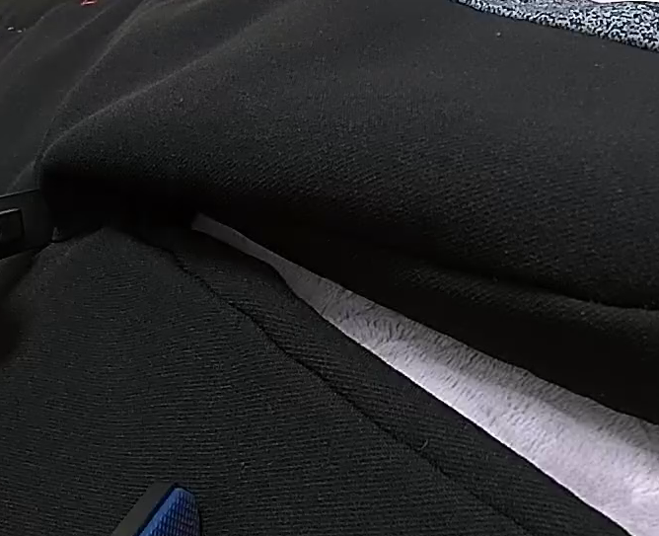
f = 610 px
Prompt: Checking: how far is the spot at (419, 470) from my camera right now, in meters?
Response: Approximately 0.098 meters.

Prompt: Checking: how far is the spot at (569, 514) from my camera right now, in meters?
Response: Approximately 0.087 meters.

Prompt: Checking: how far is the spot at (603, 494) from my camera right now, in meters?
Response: Approximately 0.091 meters.

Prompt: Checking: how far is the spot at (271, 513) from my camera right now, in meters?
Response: Approximately 0.098 meters.

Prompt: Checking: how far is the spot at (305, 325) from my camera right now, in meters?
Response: Approximately 0.126 meters.

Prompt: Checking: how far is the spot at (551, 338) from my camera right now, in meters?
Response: Approximately 0.100 meters.

